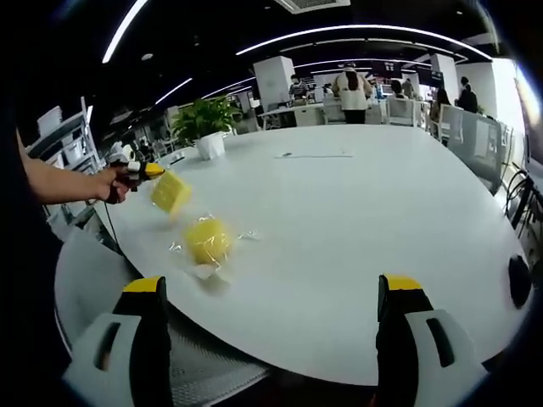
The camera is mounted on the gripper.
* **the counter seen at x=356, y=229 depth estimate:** 10.6 inches
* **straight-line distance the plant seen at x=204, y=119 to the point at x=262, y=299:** 31.8 inches
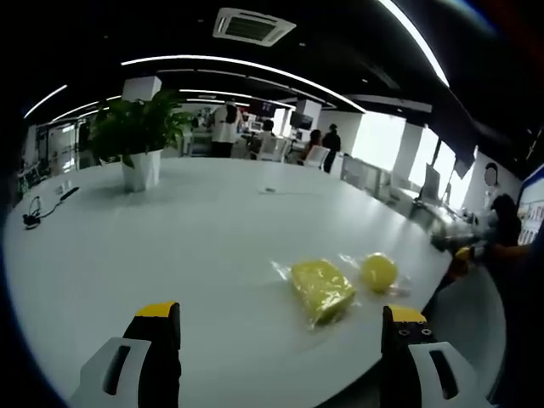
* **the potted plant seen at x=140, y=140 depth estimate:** 13.9 inches
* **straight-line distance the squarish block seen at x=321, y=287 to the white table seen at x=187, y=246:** 9.5 inches
